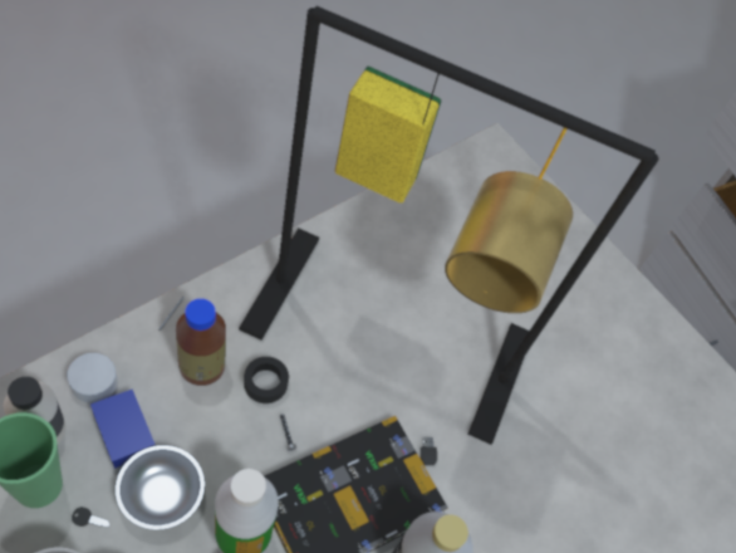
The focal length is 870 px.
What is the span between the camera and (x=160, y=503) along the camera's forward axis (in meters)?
0.90

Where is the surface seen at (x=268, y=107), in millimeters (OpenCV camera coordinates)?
(-235, -399, 2073)

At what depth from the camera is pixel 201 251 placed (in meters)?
1.84

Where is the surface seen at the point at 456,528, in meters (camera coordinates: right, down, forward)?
(0.078, 0.222, 0.761)

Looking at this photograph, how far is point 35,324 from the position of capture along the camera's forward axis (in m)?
1.69

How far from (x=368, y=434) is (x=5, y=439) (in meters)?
0.37

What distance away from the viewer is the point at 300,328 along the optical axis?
1.03m

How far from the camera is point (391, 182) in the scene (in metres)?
0.82

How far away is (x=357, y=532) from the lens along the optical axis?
89.4cm

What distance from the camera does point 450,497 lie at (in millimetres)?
949

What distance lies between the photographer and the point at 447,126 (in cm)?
212.9

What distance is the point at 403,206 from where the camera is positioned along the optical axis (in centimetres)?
114.9

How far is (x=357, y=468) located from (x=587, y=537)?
267mm

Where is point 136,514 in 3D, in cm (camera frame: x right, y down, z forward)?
(-23.4, 24.1, 87.8)

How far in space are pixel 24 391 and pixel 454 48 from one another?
169.3 cm

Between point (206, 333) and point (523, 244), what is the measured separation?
0.35 meters

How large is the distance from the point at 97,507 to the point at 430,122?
512 millimetres
